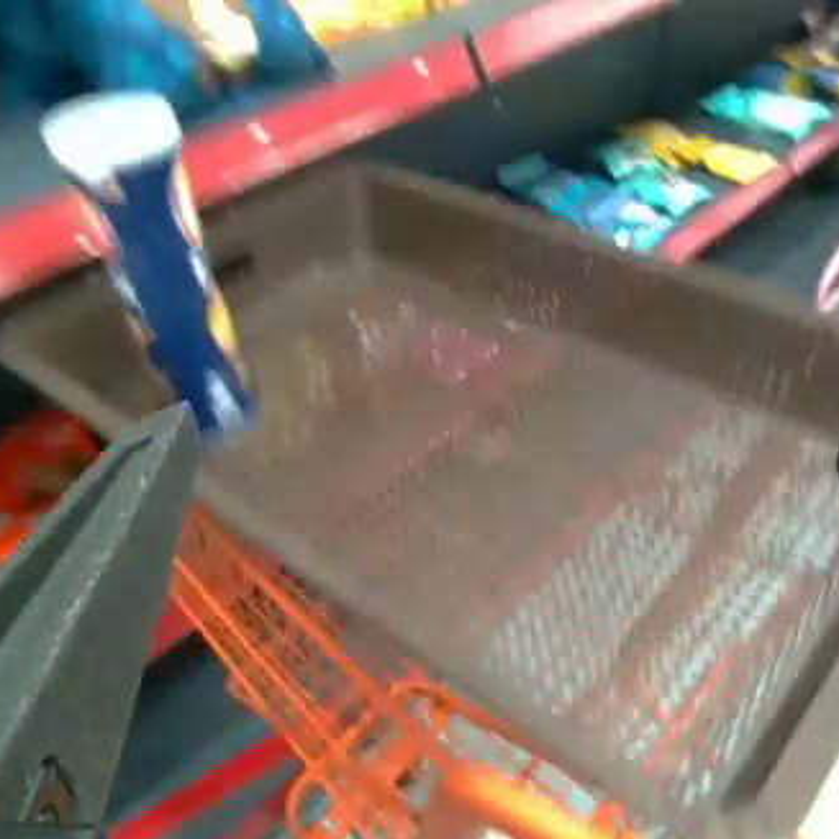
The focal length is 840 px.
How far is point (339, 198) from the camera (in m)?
0.658
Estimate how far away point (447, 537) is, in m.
0.480
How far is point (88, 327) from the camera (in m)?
0.539
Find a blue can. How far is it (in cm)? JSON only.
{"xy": [114, 137], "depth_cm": 40.1}
